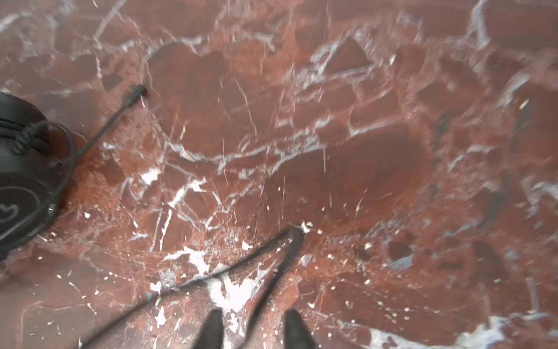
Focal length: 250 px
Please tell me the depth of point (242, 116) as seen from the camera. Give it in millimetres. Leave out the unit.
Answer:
249
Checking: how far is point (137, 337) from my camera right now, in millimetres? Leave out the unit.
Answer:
207
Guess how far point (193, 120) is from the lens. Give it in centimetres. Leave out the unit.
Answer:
25.4
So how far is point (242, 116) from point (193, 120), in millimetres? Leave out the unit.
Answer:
52
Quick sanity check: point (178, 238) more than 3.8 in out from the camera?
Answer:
yes
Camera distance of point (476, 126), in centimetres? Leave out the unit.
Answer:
22.3
